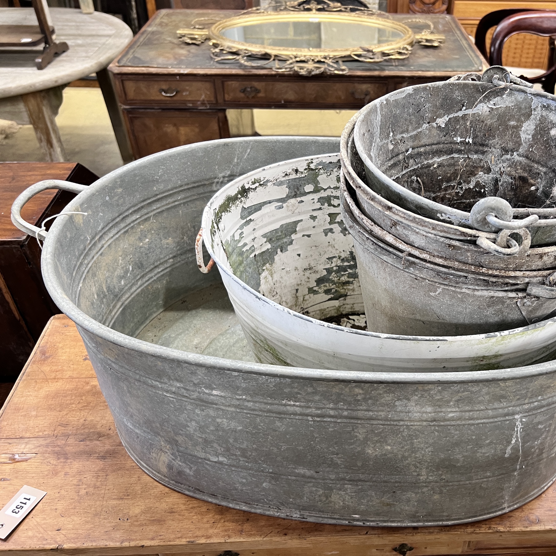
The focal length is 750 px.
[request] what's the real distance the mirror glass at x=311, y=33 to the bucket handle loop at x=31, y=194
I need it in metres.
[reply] about 1.134 m
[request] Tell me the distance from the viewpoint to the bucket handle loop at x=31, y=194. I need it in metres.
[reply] about 1.053 m
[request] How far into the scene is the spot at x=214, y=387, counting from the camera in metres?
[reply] about 0.842 m
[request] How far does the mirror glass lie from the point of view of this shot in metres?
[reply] about 1.998 m
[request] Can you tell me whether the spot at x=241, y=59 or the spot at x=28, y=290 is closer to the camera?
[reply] the spot at x=28, y=290
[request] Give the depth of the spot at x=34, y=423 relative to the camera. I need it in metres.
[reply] about 1.066 m
